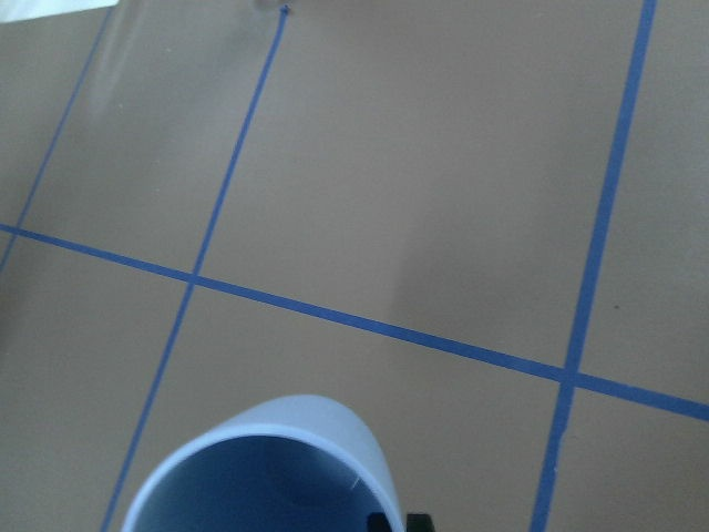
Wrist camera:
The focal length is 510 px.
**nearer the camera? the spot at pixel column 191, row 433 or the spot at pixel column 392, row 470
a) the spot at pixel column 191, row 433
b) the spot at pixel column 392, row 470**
b

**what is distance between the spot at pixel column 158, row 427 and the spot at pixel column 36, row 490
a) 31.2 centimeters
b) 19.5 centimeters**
b

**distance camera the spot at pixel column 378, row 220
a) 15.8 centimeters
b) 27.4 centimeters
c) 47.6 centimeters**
c

